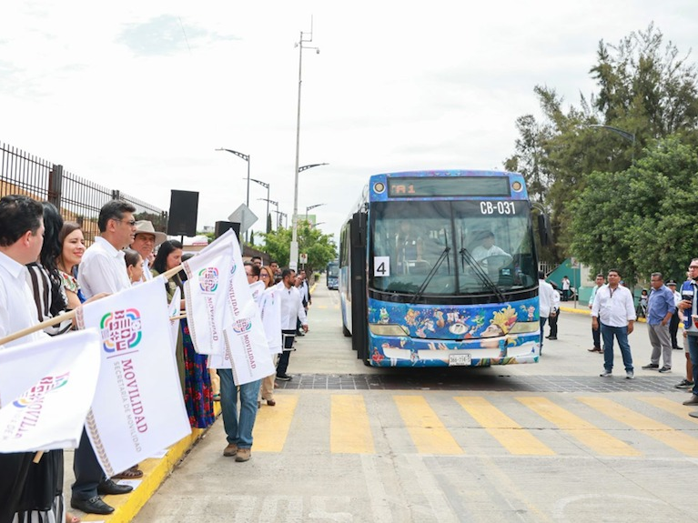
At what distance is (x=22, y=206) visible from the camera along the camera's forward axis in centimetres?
360

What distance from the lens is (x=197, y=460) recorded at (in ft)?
22.5

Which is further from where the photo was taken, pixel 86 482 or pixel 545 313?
pixel 545 313

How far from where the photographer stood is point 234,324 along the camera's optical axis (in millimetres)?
6399

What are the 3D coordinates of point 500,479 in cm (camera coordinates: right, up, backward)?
(131, -189, -627)

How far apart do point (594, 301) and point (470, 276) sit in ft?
13.8

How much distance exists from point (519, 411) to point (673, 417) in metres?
1.95

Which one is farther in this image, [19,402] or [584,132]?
[584,132]

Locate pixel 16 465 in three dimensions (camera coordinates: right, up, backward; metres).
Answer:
(-1.42, -0.87, -3.13)

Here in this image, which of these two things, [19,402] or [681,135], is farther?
[681,135]

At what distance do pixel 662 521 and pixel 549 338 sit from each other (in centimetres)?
1661

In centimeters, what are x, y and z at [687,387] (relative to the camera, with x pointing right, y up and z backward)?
(555, -207, -1187)

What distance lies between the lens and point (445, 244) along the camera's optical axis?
1156cm

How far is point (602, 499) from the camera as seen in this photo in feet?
18.7

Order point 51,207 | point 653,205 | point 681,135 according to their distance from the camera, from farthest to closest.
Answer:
point 681,135, point 653,205, point 51,207

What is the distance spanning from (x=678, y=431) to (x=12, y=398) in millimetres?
7685

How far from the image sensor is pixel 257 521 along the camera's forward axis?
5088 millimetres

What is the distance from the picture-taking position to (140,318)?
4088mm

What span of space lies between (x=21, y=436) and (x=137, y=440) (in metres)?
1.19

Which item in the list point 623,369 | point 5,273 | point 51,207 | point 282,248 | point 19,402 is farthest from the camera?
point 282,248

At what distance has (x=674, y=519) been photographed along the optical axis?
205 inches

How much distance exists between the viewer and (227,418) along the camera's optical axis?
275 inches

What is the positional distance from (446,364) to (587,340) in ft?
37.6
